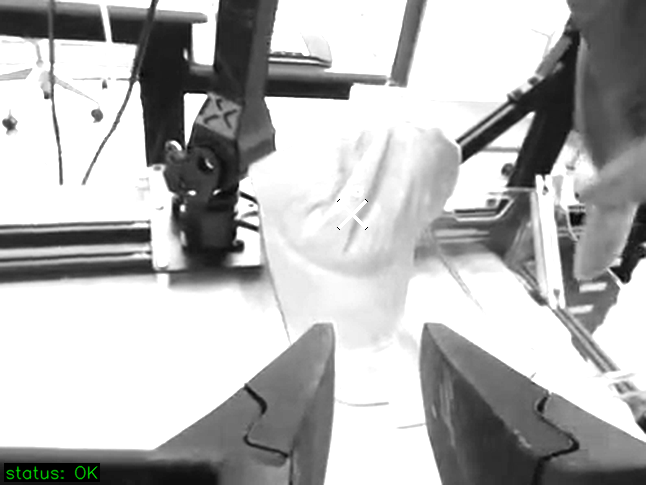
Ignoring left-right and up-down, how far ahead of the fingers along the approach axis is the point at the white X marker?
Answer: 0.331 m
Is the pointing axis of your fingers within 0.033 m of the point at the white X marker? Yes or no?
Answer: no
